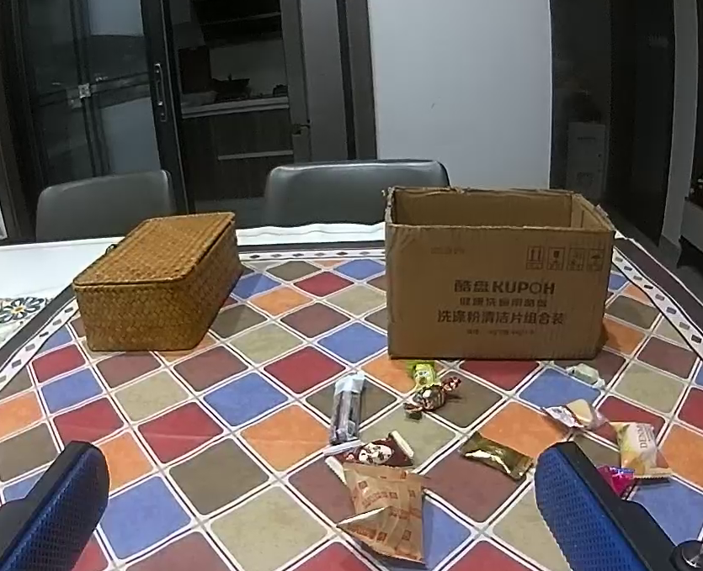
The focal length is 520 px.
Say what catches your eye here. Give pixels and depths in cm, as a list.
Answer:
- checkered cloth [244,484]: 39.2 cm
- wicker basket [160,295]: 55.8 cm

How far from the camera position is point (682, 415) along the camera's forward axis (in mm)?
422

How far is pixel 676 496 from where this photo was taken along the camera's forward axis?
13.20 inches

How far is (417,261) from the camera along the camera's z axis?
49.6 cm

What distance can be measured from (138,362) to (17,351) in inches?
8.13

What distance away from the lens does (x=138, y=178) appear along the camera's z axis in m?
1.095

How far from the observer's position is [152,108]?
1717mm

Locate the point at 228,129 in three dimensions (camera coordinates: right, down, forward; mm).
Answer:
(-875, -1127, 3545)

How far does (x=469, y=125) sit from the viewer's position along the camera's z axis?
1.598 meters

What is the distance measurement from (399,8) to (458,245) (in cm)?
127.5

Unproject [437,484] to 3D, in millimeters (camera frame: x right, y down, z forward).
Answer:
(69, 157, 384)

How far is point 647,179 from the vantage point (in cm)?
287.8

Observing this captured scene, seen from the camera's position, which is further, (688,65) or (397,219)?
(688,65)

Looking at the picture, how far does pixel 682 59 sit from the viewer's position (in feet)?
7.237

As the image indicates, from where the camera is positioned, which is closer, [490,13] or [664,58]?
[490,13]

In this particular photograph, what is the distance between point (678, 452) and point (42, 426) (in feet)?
2.025

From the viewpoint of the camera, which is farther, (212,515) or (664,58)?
(664,58)

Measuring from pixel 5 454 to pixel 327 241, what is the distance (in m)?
0.621
